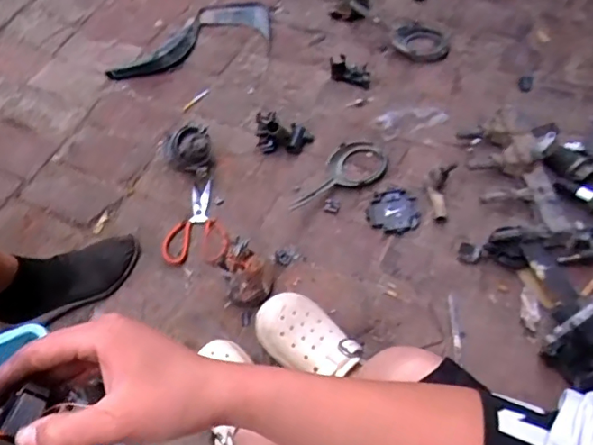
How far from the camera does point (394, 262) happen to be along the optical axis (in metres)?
0.993

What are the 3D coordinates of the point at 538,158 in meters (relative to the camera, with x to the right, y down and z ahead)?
(0.464, -0.124, 1.024)

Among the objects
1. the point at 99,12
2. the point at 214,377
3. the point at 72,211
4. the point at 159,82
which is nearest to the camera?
the point at 214,377

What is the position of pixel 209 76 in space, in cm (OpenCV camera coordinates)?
(-20.4, -34.4, 125.5)

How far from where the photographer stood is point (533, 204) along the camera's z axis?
98.4cm

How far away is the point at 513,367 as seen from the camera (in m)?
0.869

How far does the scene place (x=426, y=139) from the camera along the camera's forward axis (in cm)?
111.9

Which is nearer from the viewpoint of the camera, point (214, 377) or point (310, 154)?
point (214, 377)

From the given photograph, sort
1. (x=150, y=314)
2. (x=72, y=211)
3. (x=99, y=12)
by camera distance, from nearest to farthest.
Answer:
(x=150, y=314)
(x=72, y=211)
(x=99, y=12)

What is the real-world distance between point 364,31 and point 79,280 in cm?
83.6

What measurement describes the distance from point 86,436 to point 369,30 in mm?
1160

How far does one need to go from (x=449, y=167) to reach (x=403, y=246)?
175 mm

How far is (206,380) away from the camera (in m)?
0.316

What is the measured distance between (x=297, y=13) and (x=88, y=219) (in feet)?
2.254

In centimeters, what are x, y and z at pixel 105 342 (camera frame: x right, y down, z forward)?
(-10.9, 6.9, 30.5)

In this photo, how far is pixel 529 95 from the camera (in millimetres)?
1146

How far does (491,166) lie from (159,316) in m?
0.692

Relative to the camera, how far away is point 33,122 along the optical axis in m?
1.210

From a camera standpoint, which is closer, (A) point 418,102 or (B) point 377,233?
(B) point 377,233

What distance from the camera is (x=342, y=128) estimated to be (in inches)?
44.18

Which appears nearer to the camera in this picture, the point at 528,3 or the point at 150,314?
the point at 150,314

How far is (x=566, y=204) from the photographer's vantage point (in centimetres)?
98.4

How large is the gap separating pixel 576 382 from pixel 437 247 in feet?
1.039
